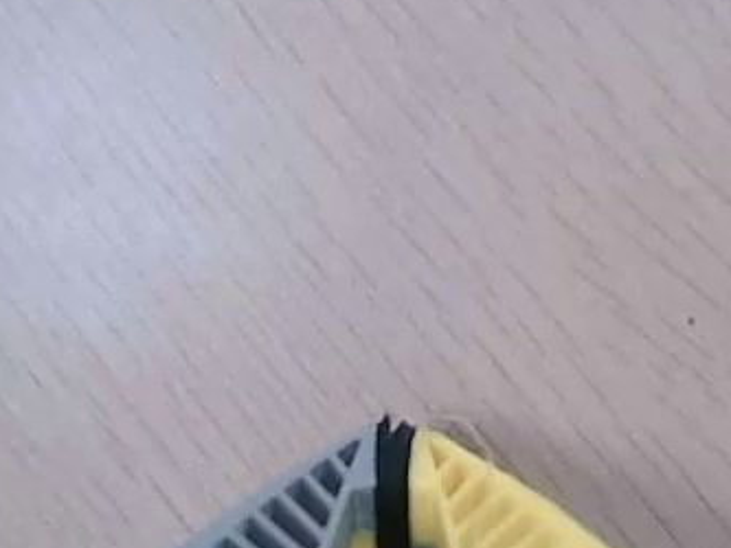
1. So how far away from us is the spot at pixel column 106, row 174 in this picture? (Unit: cm) No need to be exact. Use a full sentence.
The distance from the camera to the spot at pixel column 106, row 174 is 14 centimeters.
2. How far is the spot at pixel column 387, row 235 from where the picture was taken? (Unit: cm) No need to be exact. Use a full sentence.
The depth of the spot at pixel column 387, row 235 is 13 centimeters.
3. Quick one: depth of the spot at pixel column 194, row 16? (Unit: cm) No need to be exact. Use a full sentence.
The distance between the lens and the spot at pixel column 194, row 16 is 13 centimeters.
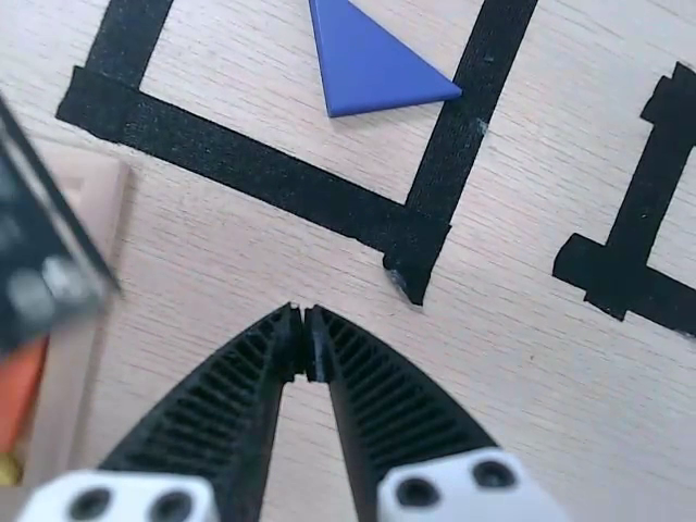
4. So how far away from us is the spot at pixel column 171, row 141 in this picture? (Unit: cm) No need to be exact. Use a full sentence.
The distance from the camera to the spot at pixel column 171, row 141 is 17 centimeters.
5. How far is the spot at pixel column 245, row 378 from where the picture was taken? (Unit: cm) No need to be exact. Use a full sentence.
The depth of the spot at pixel column 245, row 378 is 10 centimeters.
6. Quick one: depth of the spot at pixel column 109, row 188? (Unit: cm) No need to be exact. Use a full sentence.
The distance between the lens and the spot at pixel column 109, row 188 is 17 centimeters.
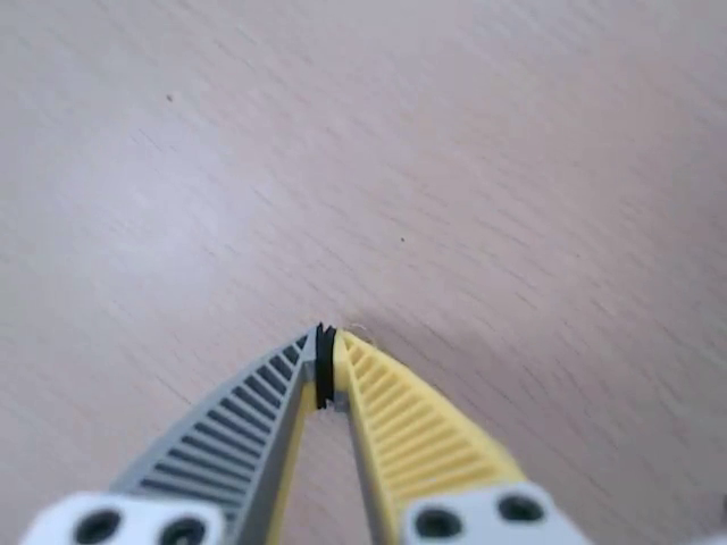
7. So how far away from us is the spot at pixel column 97, row 486 in this picture? (Unit: cm) No need to be exact. Use a full sentence.
The distance from the camera to the spot at pixel column 97, row 486 is 14 centimeters.
8. How far is the spot at pixel column 414, row 393 from where the picture was taken? (Unit: cm) No need to be exact. Use a full sentence.
The depth of the spot at pixel column 414, row 393 is 10 centimeters.
9. Quick one: depth of the spot at pixel column 641, row 363? (Unit: cm) No need to be exact. Use a full sentence.
The distance between the lens and the spot at pixel column 641, row 363 is 12 centimeters.
